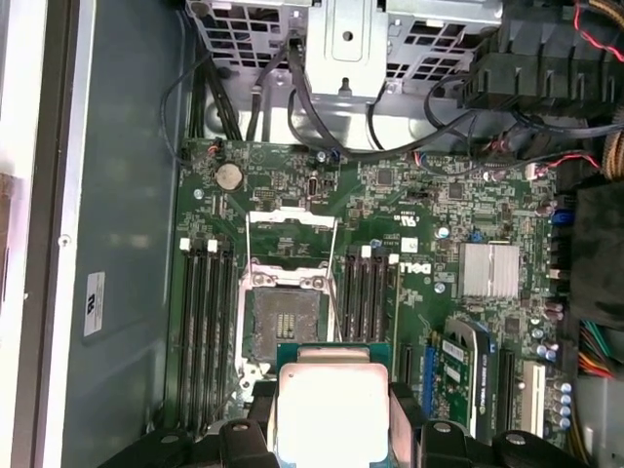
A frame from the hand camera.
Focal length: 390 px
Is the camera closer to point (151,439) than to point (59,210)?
yes
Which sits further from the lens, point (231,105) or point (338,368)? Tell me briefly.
I'd go with point (231,105).
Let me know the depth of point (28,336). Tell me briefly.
5.9 in from the camera.
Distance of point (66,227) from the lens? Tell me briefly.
Looks like 6.0 in.
